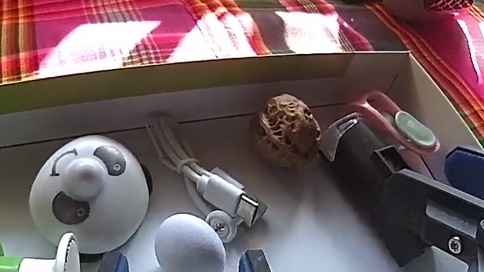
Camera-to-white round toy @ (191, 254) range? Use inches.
5.1
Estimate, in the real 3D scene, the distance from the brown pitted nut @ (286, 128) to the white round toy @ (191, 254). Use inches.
2.5
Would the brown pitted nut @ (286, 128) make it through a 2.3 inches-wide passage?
yes
